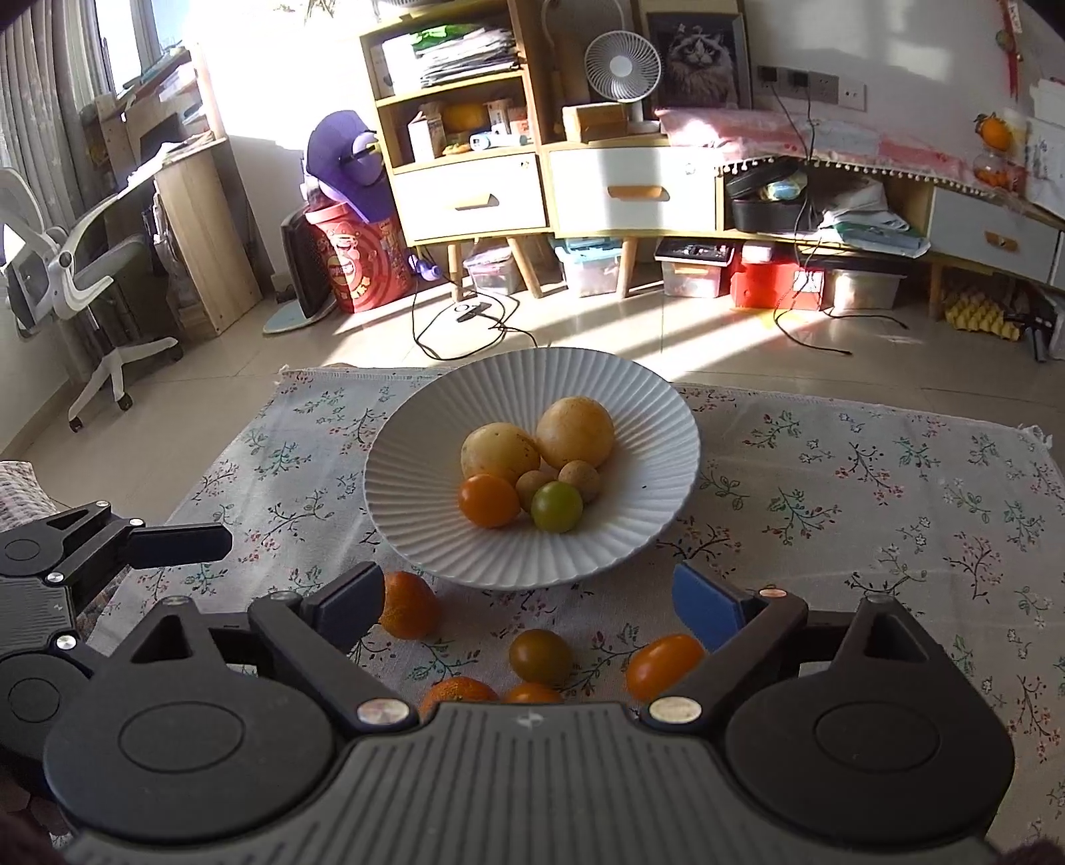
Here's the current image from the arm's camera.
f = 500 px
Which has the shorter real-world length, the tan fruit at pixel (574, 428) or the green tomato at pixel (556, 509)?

the green tomato

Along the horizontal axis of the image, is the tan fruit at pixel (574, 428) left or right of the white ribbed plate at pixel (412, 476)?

right

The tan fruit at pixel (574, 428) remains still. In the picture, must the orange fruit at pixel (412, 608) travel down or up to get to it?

up

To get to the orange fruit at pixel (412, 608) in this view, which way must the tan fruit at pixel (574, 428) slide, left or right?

left

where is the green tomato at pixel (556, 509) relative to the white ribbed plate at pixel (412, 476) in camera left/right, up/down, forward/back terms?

right by 9.0 cm, down by 1.5 cm and back by 4.9 cm

